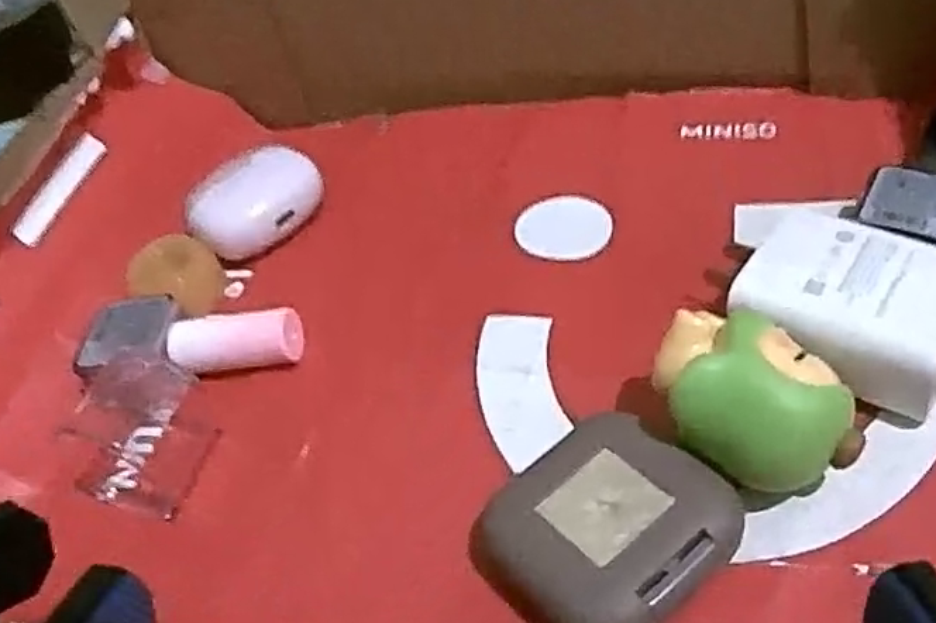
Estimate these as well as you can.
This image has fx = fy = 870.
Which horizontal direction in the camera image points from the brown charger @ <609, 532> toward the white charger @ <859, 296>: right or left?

right

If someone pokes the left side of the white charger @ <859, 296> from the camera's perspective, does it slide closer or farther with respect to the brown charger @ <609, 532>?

farther

